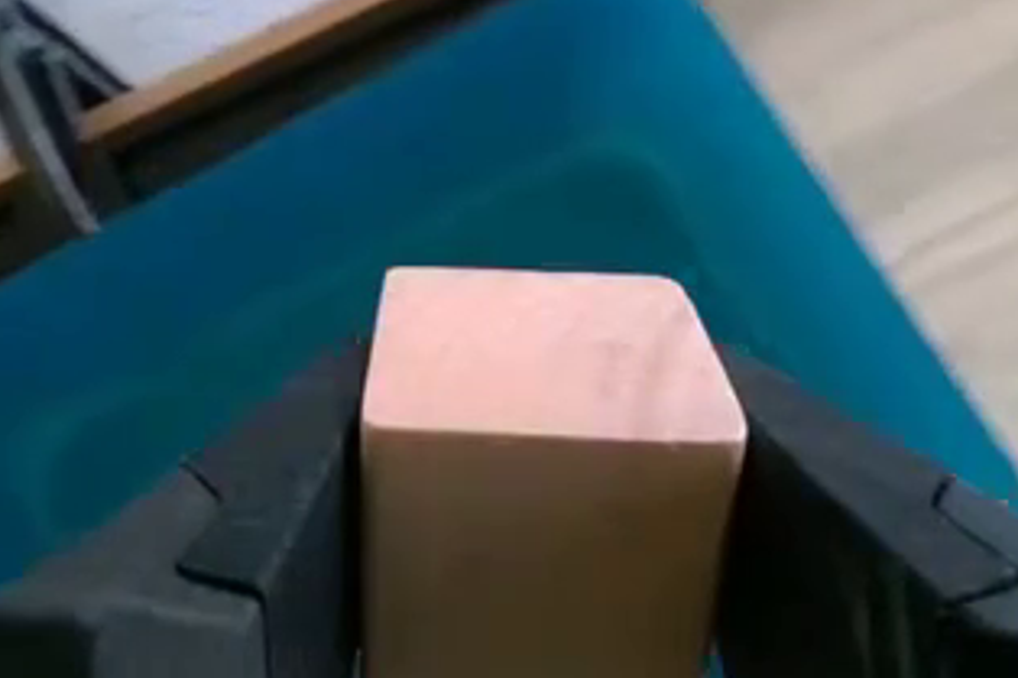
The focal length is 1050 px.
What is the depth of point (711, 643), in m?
0.086
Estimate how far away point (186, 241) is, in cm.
20.9
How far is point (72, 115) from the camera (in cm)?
26.1
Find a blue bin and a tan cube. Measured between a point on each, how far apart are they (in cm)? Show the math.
Blue bin: pixel (160, 364), depth ≈ 24.7 cm
Tan cube: pixel (533, 491), depth ≈ 8.1 cm
Offset across the image ≈ 6.8 cm
Depth offset = 24.7 − 8.1 = 16.6 cm
Distance = √(offset across the image² + depth offset²) = √(6.8² + 16.6²) = 17.9 cm
